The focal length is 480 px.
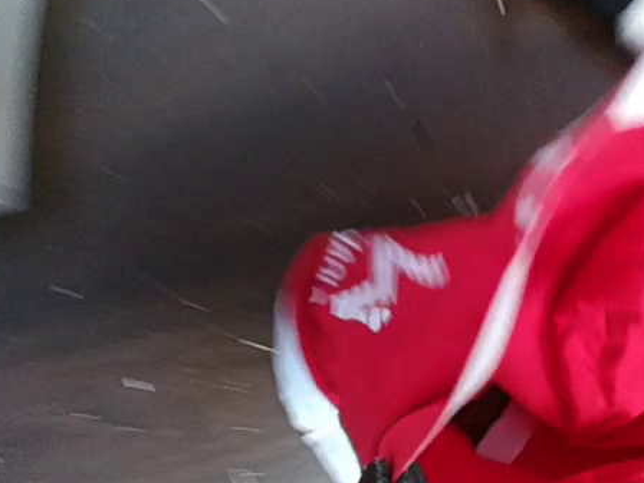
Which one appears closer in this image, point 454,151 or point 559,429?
point 559,429

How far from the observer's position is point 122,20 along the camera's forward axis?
215 mm

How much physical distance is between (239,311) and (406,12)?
15.5 cm

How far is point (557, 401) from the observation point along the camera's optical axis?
15.9cm

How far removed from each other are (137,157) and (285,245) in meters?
0.079

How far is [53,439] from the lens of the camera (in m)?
0.196

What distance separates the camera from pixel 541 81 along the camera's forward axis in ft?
0.659

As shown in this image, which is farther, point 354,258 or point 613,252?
point 354,258

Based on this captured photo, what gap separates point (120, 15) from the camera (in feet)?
0.705

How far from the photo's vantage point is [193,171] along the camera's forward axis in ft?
0.670

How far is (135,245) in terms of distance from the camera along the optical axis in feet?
0.664

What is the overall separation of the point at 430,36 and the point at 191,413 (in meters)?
0.198

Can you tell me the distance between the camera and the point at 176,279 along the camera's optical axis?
200 millimetres

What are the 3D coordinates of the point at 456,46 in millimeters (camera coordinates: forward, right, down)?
(204, 60, -90)

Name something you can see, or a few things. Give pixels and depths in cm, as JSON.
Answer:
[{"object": "red cloth", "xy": [633, 291], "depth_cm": 14.6}]

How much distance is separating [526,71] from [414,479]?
19.0 centimetres

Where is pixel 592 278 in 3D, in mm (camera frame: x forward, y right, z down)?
(159, 100, 14)

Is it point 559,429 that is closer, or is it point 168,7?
point 559,429
